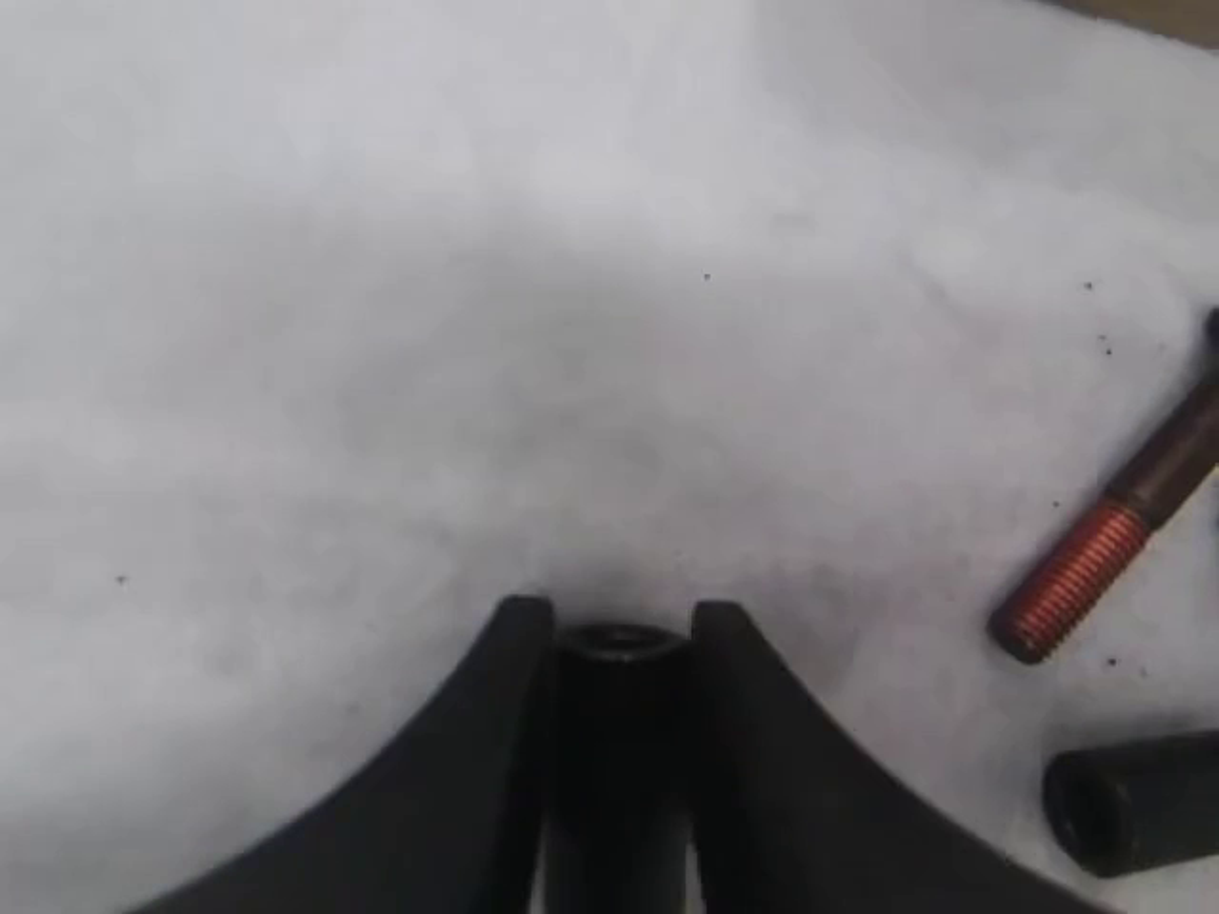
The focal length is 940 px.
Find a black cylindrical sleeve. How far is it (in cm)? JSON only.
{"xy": [614, 764], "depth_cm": 10.2}
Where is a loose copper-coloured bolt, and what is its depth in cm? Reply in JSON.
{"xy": [1124, 536], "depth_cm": 14.2}
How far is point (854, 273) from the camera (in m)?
0.141
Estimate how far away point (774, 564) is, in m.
0.136
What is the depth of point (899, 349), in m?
0.143
